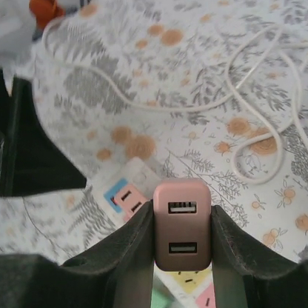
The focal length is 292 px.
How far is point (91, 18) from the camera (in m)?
0.58
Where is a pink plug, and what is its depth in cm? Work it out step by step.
Position in the image: (181, 225)
Edge pixels: (181, 178), (183, 270)
Apparent size = √((183 − 181)² + (270 − 178)²) = 92 px
Real size ≈ 4.1 cm
Depth = focal length × real size / apparent size = 292 × 4.1 / 92 = 13.0 cm
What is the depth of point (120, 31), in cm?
54.2
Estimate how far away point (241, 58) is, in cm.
45.2
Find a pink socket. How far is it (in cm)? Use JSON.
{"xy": [127, 202], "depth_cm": 30.3}
